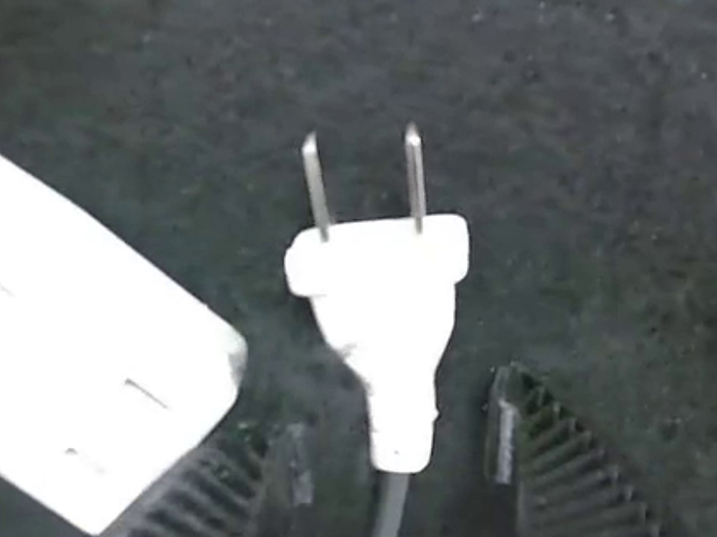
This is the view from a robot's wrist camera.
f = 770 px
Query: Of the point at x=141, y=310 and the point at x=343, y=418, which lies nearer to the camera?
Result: point at x=141, y=310
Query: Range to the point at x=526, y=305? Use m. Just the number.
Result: 0.120
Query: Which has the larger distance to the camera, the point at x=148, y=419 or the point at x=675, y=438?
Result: point at x=675, y=438
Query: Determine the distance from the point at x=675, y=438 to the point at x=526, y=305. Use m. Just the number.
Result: 0.035
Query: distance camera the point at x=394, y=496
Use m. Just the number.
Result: 0.125
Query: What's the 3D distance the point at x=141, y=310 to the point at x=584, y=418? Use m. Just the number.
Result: 0.071
